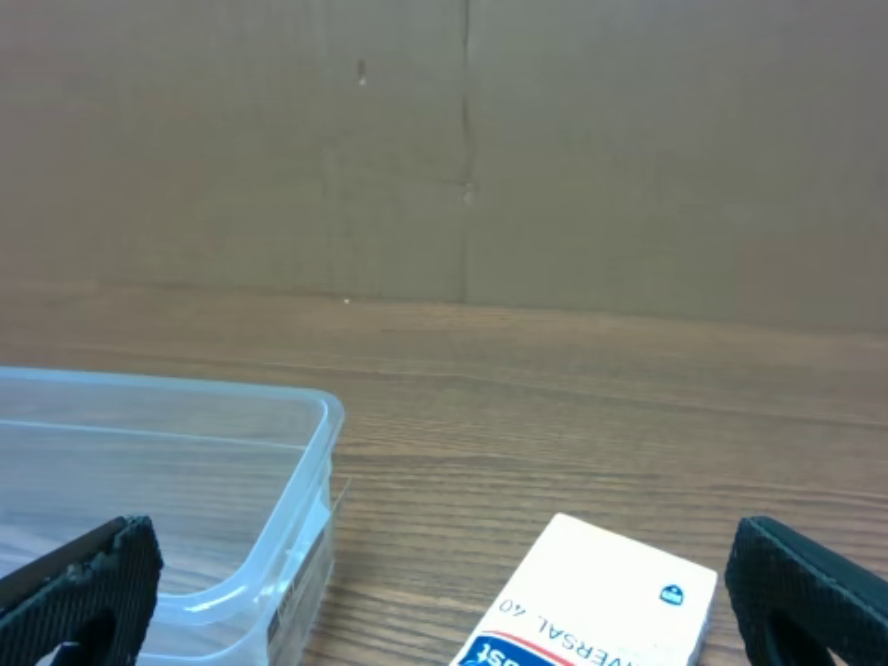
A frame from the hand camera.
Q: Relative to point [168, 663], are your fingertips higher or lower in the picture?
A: Higher
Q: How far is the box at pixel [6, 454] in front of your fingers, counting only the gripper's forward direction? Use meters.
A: 0.21m
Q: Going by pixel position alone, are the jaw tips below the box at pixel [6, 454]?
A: Yes
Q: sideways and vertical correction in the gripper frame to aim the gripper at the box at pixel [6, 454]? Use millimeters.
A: Left: 253mm, down: 140mm
